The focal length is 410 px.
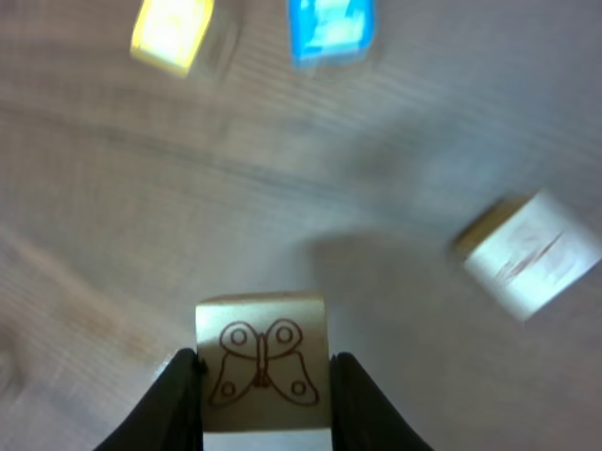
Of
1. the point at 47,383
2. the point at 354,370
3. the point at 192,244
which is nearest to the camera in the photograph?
the point at 354,370

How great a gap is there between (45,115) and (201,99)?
9.3 cm

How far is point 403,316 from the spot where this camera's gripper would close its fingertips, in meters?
0.104

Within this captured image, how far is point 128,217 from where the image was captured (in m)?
0.208

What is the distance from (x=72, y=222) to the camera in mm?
215

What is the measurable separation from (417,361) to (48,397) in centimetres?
20.6

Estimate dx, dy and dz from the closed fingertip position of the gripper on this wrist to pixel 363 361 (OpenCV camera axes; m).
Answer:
(0.034, 0.029, 0.095)

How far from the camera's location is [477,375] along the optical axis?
181 millimetres

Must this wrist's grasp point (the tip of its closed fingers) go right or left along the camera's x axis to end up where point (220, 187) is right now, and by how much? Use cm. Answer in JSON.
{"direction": "left", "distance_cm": 3.5}

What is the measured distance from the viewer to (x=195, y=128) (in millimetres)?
198

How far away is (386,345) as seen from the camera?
0.615ft

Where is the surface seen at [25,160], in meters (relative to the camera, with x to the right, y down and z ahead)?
(-0.154, -0.036, 0.218)

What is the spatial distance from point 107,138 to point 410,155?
0.153 meters

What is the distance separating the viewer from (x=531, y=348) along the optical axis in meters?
0.176

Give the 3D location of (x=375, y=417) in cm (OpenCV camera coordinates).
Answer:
(1.2, 3.1, 6.6)

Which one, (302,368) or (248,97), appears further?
(248,97)

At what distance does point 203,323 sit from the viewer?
0.090 meters

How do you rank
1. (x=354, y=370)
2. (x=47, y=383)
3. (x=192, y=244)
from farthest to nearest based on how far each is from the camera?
1. (x=47, y=383)
2. (x=192, y=244)
3. (x=354, y=370)

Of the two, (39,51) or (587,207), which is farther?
(39,51)

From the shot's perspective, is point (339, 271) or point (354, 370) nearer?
point (354, 370)

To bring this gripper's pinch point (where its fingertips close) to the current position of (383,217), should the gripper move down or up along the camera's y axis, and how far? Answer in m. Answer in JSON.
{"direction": "up", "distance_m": 0.038}

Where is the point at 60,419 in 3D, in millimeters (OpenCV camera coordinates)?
(-138, 112, 225)

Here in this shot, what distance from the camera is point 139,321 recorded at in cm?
21.1

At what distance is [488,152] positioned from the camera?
0.569ft

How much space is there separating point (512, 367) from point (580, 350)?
0.027 metres

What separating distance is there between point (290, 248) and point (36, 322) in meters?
0.156

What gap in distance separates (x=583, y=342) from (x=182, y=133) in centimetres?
20.0
